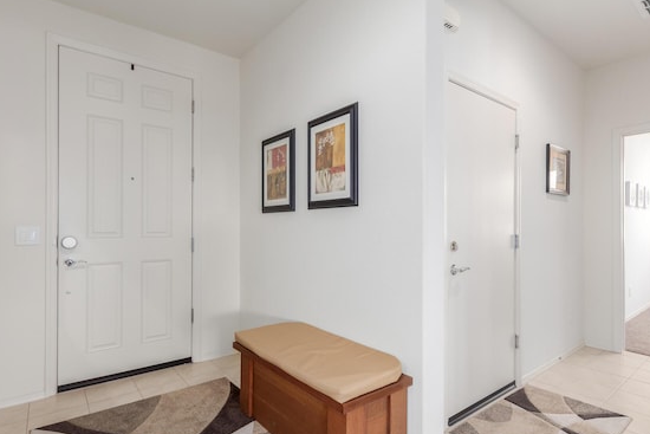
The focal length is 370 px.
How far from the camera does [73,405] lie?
2357 mm

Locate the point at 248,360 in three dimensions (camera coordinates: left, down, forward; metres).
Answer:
(0.45, 0.85, 2.18)

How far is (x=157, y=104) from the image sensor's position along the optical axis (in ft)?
9.73

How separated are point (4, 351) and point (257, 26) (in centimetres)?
283

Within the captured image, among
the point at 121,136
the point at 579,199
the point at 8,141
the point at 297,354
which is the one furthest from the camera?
the point at 579,199

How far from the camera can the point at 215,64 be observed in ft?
10.8

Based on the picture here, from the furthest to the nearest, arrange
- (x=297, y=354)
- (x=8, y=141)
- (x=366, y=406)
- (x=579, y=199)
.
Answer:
(x=579, y=199), (x=8, y=141), (x=297, y=354), (x=366, y=406)

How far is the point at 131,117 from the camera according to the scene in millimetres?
2846

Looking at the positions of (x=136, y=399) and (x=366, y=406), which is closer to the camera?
(x=366, y=406)

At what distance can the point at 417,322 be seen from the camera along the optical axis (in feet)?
5.65

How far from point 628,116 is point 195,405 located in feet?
14.1

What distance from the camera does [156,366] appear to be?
2946 mm

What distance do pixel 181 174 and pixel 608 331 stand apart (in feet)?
13.4

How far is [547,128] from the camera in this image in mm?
3064

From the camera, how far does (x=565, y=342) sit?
3248mm

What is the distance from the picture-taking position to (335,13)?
227 centimetres

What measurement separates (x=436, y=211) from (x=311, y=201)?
0.90 m

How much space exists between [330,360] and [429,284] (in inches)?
23.6

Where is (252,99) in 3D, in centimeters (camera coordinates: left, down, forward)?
(63, -101, 321)

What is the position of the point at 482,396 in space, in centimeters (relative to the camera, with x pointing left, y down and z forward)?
(-102, 116, 237)

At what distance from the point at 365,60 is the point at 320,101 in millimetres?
444

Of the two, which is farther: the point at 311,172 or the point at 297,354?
the point at 311,172

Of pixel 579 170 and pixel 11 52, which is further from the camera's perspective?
pixel 579 170
